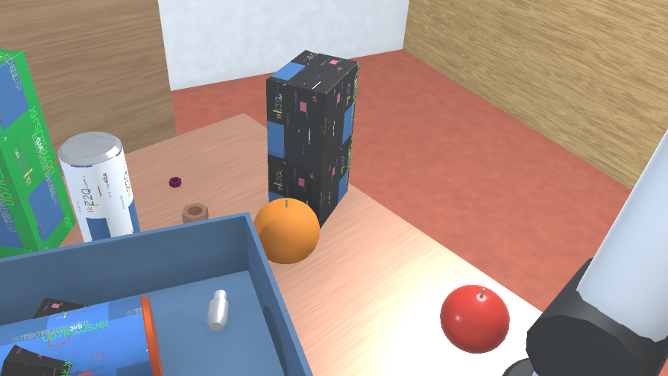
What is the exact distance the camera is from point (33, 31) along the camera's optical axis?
793mm

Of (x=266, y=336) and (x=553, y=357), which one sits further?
(x=266, y=336)

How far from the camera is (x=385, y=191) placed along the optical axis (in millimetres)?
2256

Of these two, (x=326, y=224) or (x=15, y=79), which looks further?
(x=326, y=224)

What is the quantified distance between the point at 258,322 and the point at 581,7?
239.1 cm

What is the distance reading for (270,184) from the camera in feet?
1.920

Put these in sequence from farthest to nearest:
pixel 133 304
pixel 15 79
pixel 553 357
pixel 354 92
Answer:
pixel 354 92
pixel 15 79
pixel 133 304
pixel 553 357

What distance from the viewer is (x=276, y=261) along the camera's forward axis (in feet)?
1.734

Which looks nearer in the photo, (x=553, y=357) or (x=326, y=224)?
(x=553, y=357)

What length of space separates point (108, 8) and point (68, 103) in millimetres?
170

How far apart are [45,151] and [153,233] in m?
0.148

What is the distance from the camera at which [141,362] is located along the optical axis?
38.2cm

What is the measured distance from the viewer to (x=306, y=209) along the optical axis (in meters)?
0.532

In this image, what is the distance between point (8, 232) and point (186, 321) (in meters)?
0.196

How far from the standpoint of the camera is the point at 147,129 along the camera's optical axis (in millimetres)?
1008

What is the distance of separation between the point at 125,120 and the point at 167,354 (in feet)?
2.061

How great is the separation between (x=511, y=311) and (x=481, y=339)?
0.089m

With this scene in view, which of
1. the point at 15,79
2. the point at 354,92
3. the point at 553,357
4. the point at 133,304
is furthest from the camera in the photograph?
the point at 354,92

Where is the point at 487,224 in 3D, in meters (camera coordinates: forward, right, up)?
(2.117, 0.618, -0.145)

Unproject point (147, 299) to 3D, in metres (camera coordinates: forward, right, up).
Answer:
(0.414, -0.147, -0.088)

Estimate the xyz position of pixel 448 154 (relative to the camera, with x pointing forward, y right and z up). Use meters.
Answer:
(2.525, 0.548, 0.162)

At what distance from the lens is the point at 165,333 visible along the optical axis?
47.0 centimetres

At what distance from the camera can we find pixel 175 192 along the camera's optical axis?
2.094ft
